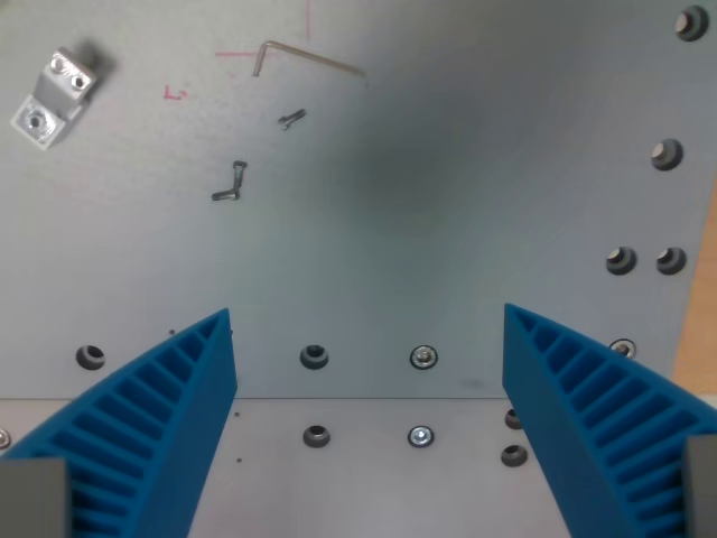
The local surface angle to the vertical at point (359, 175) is 90 deg.
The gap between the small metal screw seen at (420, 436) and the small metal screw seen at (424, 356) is 4 cm.
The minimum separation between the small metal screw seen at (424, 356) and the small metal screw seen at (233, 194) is 15 cm.
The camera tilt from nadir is 21 deg.
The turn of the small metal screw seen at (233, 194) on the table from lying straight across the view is 54 deg.
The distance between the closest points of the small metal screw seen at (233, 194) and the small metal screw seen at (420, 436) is 19 cm.
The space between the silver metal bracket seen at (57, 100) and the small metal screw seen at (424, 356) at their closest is 23 cm.
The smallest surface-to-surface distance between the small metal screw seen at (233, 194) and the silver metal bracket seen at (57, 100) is 8 cm.
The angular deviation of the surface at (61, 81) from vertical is 80 deg.
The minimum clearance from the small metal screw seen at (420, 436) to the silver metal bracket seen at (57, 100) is 28 cm.
